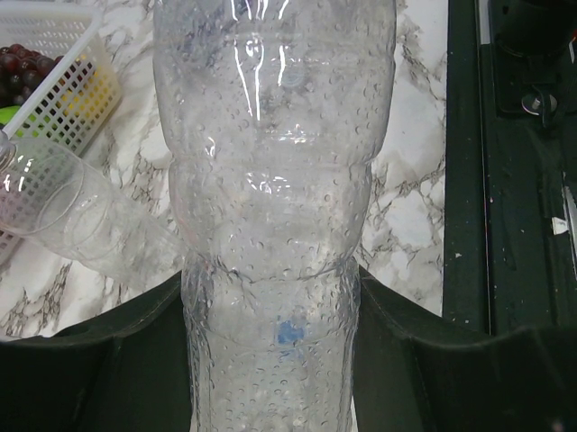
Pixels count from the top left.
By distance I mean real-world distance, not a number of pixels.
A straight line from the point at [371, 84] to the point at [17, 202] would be 21.8 centimetres long.
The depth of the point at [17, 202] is 20.3 centimetres.
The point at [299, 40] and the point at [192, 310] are 7.0 centimetres apart.
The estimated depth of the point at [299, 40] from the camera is 7.0 centimetres.
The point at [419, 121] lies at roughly 37.1 centimetres from the camera.
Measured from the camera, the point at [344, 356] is 9.2 centimetres away.
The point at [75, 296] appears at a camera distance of 36.1 centimetres.
